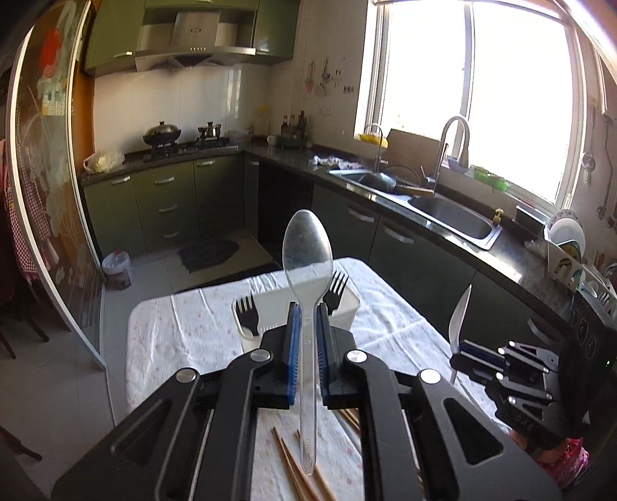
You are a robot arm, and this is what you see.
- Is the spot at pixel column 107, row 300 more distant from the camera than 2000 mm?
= no
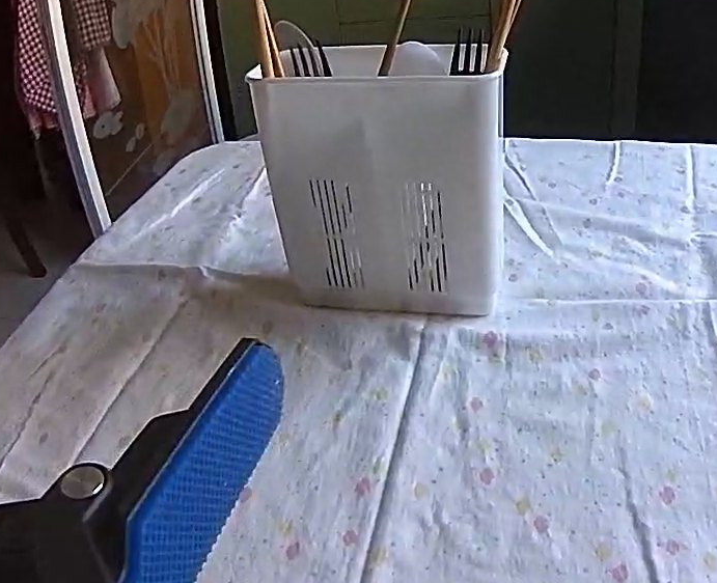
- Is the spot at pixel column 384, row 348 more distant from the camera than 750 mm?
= no
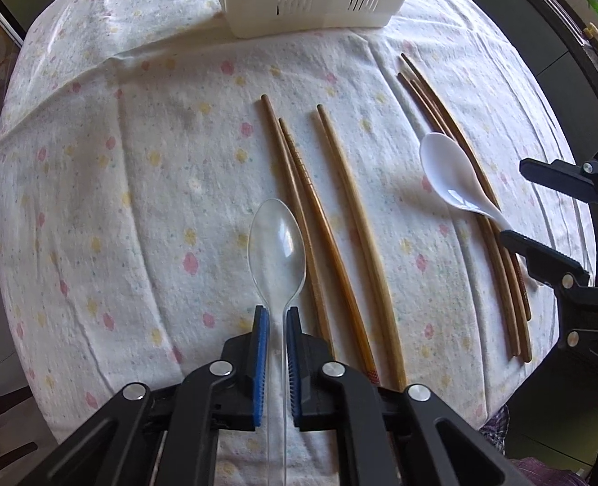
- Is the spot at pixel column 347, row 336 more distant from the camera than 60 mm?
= yes
